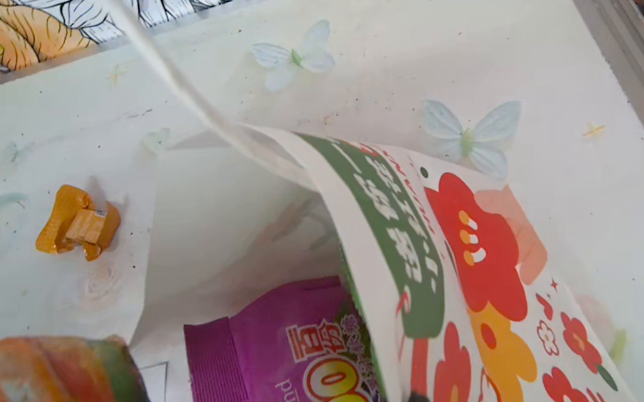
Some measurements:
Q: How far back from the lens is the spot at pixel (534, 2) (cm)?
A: 45.5 cm.
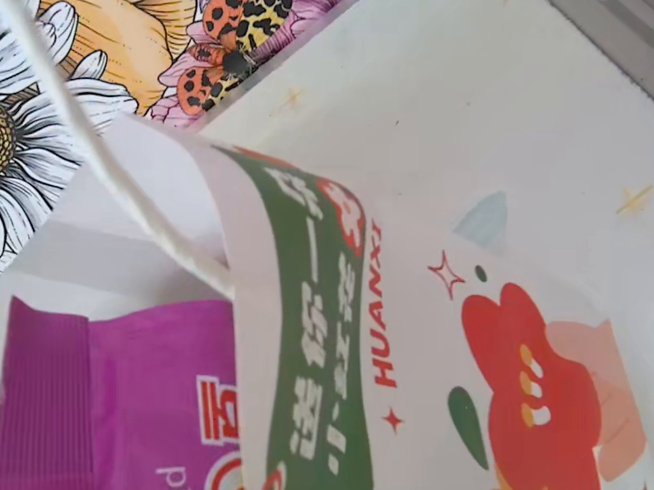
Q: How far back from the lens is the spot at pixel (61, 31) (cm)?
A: 52.6 cm.
